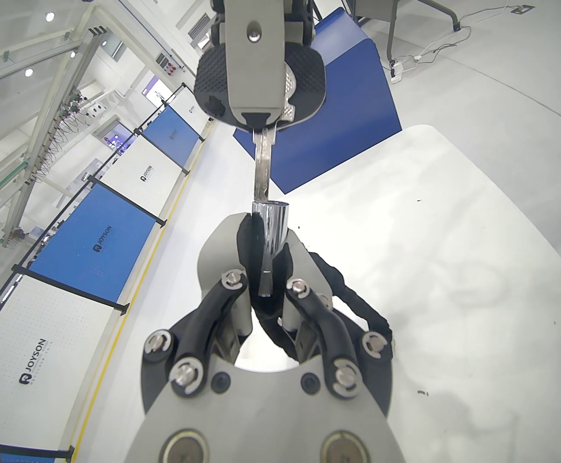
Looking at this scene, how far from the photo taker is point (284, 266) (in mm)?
104

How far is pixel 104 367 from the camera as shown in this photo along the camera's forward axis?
220.0cm

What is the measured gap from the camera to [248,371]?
61 mm

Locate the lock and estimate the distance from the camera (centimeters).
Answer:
(272, 228), 10.3 centimeters

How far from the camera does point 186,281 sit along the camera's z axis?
202.4 centimetres

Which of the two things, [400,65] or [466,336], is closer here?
[466,336]

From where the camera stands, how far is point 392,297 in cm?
32.4

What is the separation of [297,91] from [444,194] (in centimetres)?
40.1

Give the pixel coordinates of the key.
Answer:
[263,170]

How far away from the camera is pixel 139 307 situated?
240.2 cm

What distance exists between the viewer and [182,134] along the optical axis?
4587 millimetres

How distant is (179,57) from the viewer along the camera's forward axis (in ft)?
15.081

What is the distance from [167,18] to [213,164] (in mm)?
3716

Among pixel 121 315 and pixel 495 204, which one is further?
pixel 121 315

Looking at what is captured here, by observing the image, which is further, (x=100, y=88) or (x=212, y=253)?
(x=100, y=88)

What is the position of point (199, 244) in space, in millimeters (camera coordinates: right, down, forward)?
(-746, 102, 2261)

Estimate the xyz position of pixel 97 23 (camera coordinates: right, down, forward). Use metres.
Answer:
(-3.468, -4.322, 3.730)

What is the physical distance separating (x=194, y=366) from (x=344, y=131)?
2.098ft

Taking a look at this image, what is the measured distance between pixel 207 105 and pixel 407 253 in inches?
14.77
